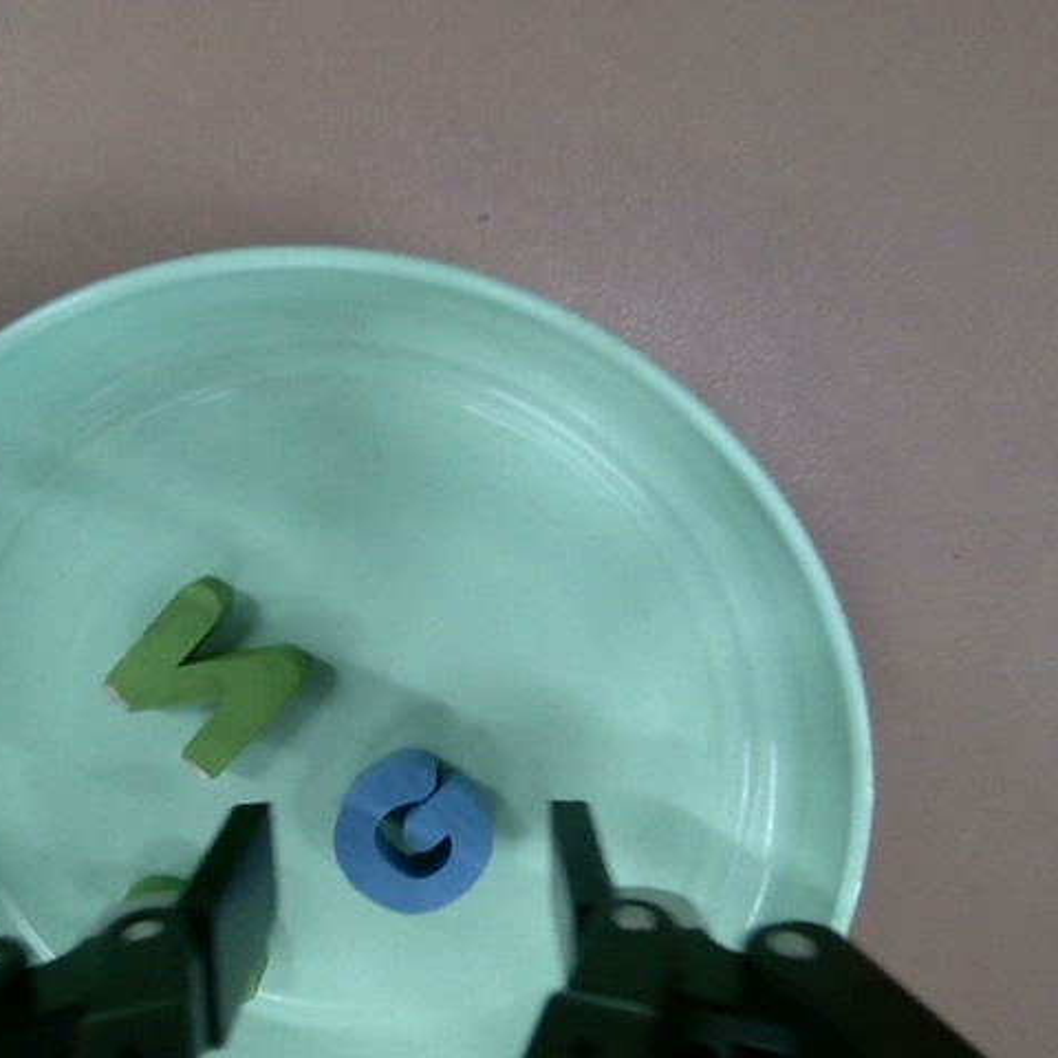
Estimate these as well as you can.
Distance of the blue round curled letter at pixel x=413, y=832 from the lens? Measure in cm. 16.9 cm
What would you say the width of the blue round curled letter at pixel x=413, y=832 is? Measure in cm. 3.1 cm
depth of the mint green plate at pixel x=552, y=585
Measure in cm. 16.7 cm
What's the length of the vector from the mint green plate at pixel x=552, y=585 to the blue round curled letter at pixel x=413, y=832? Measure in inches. 2.2 in
